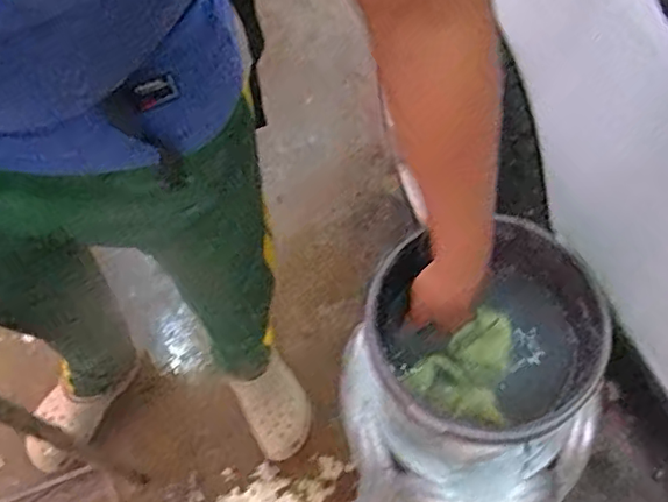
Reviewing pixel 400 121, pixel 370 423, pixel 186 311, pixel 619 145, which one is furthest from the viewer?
pixel 186 311

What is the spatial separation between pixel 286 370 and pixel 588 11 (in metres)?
0.836

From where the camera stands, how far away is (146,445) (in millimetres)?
1221

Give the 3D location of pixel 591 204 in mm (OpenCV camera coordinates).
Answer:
(313, -57, 802)

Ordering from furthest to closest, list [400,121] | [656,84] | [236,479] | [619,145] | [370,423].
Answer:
1. [236,479]
2. [370,423]
3. [619,145]
4. [656,84]
5. [400,121]

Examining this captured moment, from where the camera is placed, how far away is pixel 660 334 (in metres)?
0.745

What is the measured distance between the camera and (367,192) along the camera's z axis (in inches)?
57.50

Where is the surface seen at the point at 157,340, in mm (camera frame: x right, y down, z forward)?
(-346, 176, 1298)

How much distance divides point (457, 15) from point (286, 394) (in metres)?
0.946

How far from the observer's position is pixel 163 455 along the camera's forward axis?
1218mm

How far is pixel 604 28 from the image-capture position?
2.369 ft

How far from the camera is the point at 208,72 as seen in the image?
1.860 feet

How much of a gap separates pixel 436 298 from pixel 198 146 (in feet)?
0.864

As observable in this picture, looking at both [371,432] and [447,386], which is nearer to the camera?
[447,386]

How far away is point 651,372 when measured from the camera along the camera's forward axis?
0.781 m

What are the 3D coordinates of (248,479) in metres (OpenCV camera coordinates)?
(-0.156, 0.416, 1.206)

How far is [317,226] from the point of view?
146.0cm

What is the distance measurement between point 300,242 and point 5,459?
0.709 m

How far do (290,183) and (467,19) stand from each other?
1123mm

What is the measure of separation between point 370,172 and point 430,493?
2.688 ft

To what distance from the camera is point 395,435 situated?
2.662ft

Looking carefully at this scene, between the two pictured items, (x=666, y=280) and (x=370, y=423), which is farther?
(x=370, y=423)

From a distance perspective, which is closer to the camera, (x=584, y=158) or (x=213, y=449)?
(x=584, y=158)
